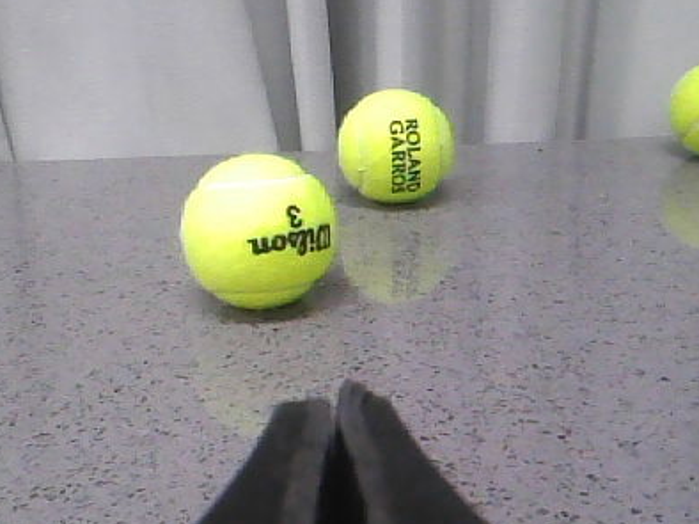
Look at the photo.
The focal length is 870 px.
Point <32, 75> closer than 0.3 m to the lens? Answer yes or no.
no
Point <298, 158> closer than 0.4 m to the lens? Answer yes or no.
no
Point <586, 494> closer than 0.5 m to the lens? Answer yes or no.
yes
